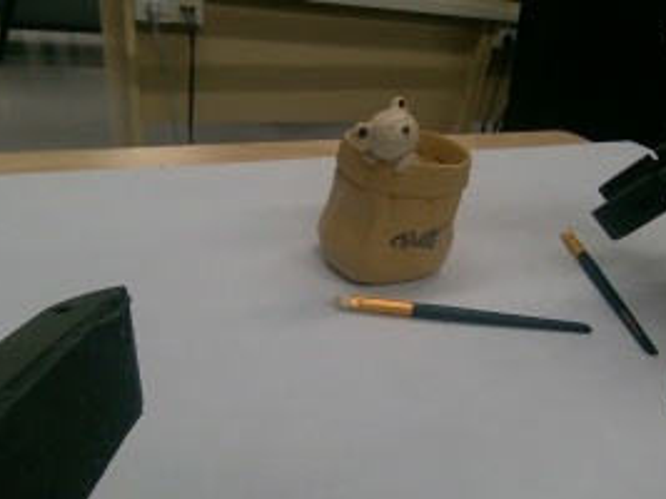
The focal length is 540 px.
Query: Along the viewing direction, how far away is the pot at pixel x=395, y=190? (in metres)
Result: 0.294
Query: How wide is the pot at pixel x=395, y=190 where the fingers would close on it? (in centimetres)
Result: 7.5
